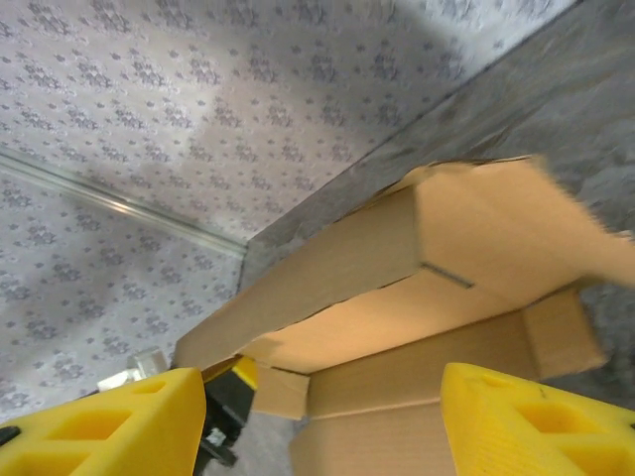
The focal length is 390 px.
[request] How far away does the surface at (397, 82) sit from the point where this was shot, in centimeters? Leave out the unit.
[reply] 55
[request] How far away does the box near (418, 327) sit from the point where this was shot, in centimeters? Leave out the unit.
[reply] 31
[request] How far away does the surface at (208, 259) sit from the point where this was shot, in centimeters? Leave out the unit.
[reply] 95
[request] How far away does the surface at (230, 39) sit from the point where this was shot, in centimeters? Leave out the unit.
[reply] 51
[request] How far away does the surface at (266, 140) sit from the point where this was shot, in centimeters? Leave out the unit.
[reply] 67
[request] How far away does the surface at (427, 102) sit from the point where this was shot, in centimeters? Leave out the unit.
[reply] 58
